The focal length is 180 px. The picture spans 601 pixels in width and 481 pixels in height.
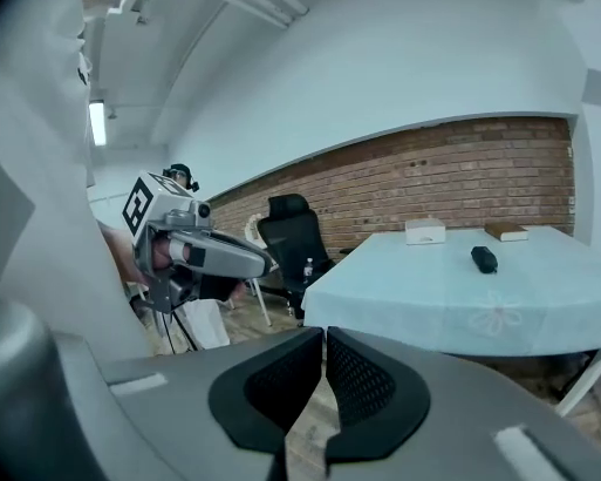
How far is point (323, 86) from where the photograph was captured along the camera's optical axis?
1049mm

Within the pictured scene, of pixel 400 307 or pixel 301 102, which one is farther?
pixel 301 102

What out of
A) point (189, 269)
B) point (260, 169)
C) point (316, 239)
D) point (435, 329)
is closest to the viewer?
point (189, 269)

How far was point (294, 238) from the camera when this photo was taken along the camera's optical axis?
1.35 m

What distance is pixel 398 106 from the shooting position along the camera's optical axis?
80.1 centimetres

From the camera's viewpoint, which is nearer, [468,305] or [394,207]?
[468,305]

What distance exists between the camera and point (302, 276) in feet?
4.06

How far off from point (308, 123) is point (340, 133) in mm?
294

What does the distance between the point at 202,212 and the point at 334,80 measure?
138.1 cm

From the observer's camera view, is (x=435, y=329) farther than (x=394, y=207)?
No

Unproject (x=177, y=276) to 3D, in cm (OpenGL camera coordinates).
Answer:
(-15.3, -4.3, -20.1)

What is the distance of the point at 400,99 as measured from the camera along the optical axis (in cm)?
78.0

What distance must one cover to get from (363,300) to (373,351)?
462 mm

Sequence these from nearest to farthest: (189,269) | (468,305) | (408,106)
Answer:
1. (189,269)
2. (468,305)
3. (408,106)

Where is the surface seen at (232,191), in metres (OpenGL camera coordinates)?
(-0.925, 0.648, -2.326)

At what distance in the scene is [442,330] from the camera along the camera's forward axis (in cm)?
35.0

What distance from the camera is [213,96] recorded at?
1.93m

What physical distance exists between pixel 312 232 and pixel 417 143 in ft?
3.30

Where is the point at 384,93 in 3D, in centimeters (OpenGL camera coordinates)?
(48.6, 91.7, -82.3)

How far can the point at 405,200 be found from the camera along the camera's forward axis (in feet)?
3.43

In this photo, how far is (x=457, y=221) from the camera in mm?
859

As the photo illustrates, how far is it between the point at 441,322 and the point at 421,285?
127 mm

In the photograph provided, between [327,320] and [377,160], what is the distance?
3.545 ft
